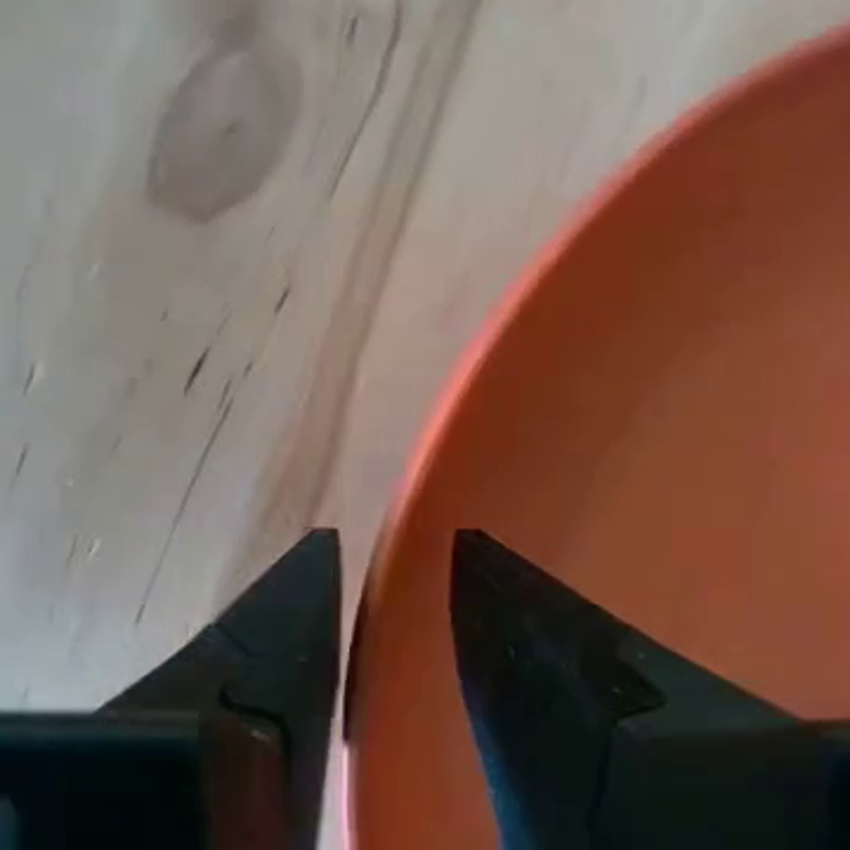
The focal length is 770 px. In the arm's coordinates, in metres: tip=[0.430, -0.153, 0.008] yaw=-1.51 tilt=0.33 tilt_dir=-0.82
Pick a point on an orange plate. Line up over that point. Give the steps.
Orange plate: pixel (759, 428)
Where the gripper would land: (406, 564)
Error right in the image ≈ 0.061 m
Error up in the image ≈ 0.017 m
Image right, in the arm's axes = (cos(yaw), sin(yaw)) = (cos(-1.51), sin(-1.51)) = (0.061, -0.998)
Image up, in the arm's axes = (-sin(yaw), cos(yaw)) = (0.998, 0.061)
Move = error right × image right + error up × image up = 0.061 × (0.061, -0.998) + 0.017 × (0.998, 0.061) = (0.021, -0.060) m
Goal = tip + move = (0.430, -0.153) + (0.021, -0.060) = (0.451, -0.213) m
Distance to move = √(0.021² + (-0.060)²) = 0.064 m
Lined up before the move (within 0.02 m)? 0.064 ≥ 0.02, so no
